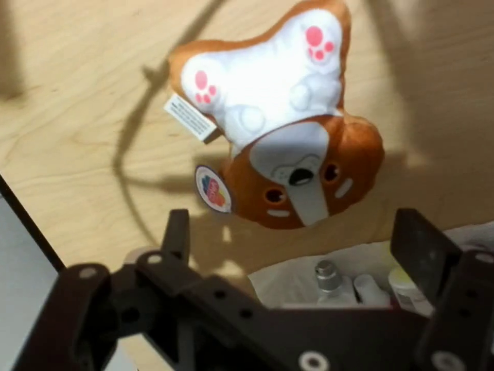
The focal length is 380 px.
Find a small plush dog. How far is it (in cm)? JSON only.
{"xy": [287, 98], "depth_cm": 19.8}
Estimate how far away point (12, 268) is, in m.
0.62
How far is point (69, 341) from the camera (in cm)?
8.3
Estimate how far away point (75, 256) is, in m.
0.36
